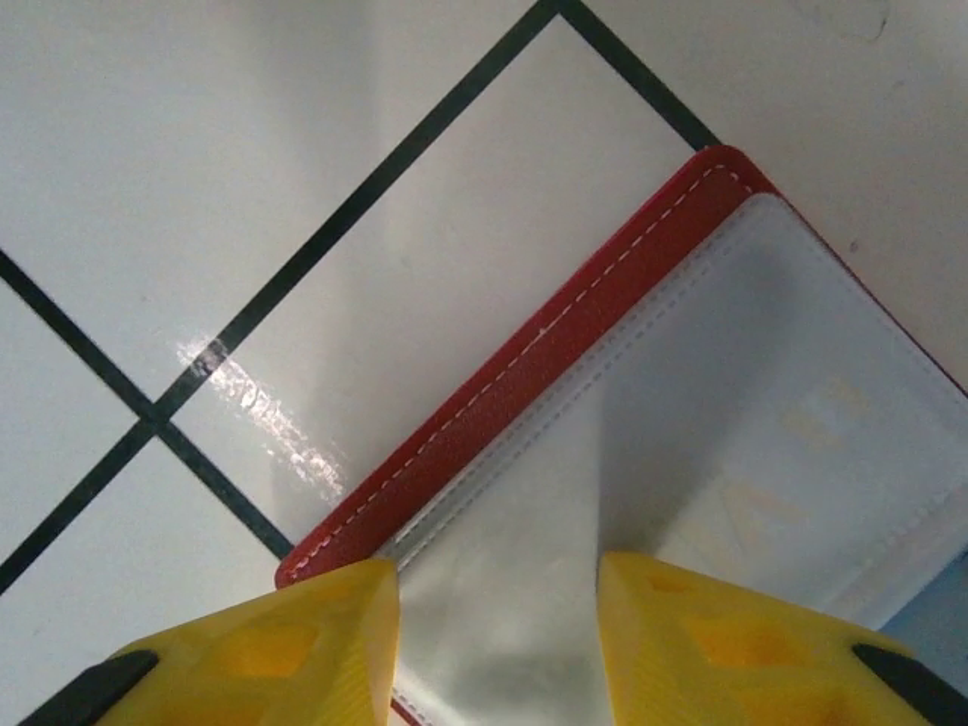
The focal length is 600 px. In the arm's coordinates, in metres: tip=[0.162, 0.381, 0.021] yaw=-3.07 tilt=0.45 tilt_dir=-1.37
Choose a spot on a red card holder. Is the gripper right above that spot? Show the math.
Red card holder: at (499, 394)
Going straight down, the gripper lands at: (496, 589)
Offset right in the image ≈ 0.001 m
Offset up in the image ≈ 0.030 m
Image right, in the arm's axes = (cos(yaw), sin(yaw)) = (cos(-3.07), sin(-3.07)) = (-0.997, -0.072)
Image up, in the arm's axes = (-sin(yaw), cos(yaw)) = (0.072, -0.997)
Move = offset right × image right + offset up × image up = 0.001 × (-0.997, -0.072) + 0.030 × (0.072, -0.997) = (0.001, -0.030) m
Goal = tip + move = (0.162, 0.381) + (0.001, -0.030) = (0.163, 0.351) m
Distance to move = √(0.001² + (-0.030)²) = 0.030 m
Lined up (within 0.02 m)? 0.030 ≥ 0.02, so no
